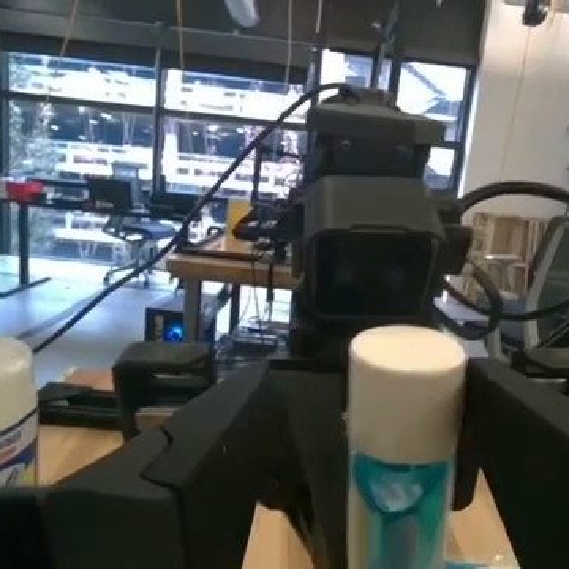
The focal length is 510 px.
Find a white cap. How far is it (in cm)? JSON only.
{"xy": [406, 357], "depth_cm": 9.7}
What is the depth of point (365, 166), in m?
0.232
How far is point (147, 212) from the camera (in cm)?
397.0
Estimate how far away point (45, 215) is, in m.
4.284
